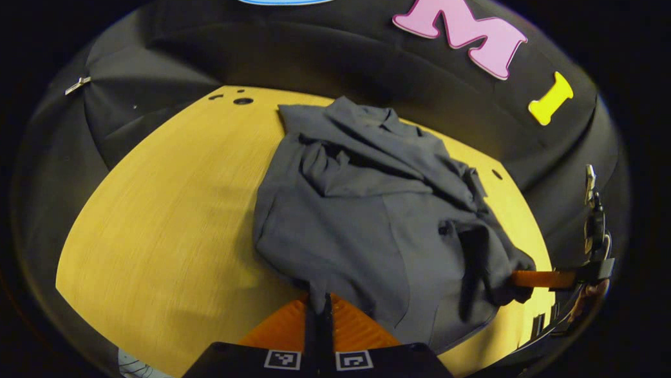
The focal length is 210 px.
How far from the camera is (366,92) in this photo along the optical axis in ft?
1.686

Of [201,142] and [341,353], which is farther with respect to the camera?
[201,142]

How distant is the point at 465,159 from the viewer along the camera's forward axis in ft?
1.765

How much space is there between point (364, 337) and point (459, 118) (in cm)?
68.1

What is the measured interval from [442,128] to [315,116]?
0.432 metres

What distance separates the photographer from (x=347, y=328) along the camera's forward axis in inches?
3.56

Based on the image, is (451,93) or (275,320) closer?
(275,320)

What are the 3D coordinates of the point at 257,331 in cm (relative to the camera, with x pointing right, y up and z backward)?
(-4.1, -8.6, -8.0)

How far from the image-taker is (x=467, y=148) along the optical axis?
611 millimetres

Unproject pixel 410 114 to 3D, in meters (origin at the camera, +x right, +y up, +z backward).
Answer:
(0.230, 0.260, -0.563)

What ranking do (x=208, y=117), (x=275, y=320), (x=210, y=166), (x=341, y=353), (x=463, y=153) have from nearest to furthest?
(x=341, y=353)
(x=275, y=320)
(x=210, y=166)
(x=208, y=117)
(x=463, y=153)

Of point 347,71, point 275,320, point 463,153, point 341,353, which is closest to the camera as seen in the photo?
point 341,353

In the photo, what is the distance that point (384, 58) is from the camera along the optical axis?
1.324 feet

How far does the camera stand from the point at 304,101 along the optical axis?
20.03 inches

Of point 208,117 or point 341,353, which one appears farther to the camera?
point 208,117

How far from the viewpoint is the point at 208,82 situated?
0.473m

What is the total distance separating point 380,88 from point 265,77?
31.5cm

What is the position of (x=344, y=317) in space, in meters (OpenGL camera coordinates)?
(0.007, -0.089, -0.103)

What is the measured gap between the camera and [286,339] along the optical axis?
75 mm

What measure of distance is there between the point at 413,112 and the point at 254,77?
47.4 cm

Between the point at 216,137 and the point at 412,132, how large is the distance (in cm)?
45.6

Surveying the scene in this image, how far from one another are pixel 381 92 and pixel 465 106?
0.266m

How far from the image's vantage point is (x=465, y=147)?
0.607 meters
